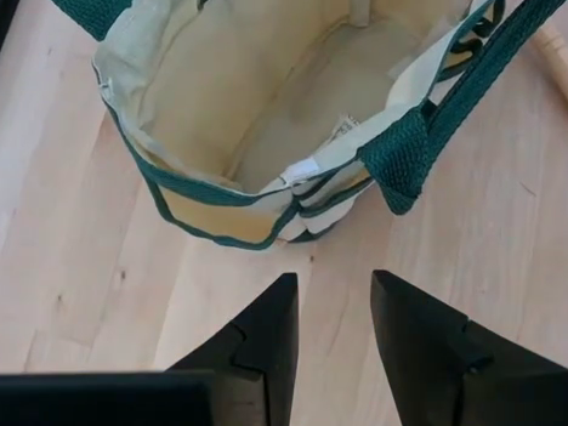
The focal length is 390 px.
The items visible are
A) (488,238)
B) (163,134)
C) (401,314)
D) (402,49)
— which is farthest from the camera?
(402,49)

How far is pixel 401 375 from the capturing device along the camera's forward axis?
83 mm

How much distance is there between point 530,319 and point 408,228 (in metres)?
0.095

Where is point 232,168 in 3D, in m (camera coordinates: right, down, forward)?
(-0.037, -0.032, 0.284)

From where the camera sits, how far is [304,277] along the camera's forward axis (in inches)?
10.54

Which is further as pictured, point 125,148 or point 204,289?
point 125,148

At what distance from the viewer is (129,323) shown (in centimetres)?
27.8

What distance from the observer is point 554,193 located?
0.256 m

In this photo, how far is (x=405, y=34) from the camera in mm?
291

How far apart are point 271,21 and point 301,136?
7.9 centimetres

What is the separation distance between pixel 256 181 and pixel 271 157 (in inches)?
0.82

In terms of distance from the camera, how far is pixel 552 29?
26.4cm

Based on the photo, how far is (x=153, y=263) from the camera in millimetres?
284

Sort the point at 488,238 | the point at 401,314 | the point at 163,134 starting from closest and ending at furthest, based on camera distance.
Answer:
the point at 401,314 → the point at 163,134 → the point at 488,238

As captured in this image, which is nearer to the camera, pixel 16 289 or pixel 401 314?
pixel 401 314

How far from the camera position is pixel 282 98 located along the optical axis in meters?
0.293

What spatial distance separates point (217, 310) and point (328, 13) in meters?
0.226

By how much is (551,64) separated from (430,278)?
16.9 centimetres

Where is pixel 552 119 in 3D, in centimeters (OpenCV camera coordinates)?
(18.6, -6.5, 26.6)

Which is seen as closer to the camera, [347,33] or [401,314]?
[401,314]

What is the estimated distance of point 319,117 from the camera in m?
0.287

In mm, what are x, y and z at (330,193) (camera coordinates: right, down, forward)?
(19, -8, 161)

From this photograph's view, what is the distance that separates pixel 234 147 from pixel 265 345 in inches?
9.03
